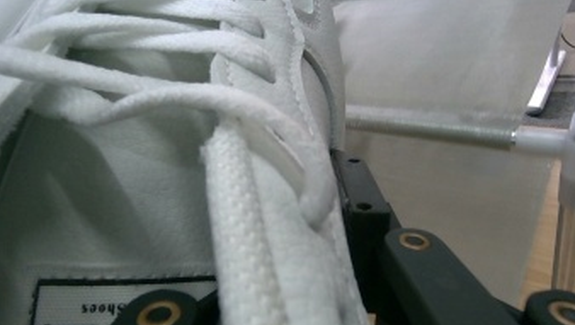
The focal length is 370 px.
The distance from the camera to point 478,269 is thirty-two centimetres.
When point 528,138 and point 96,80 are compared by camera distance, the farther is point 528,138.
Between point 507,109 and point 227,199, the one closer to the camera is point 227,199.
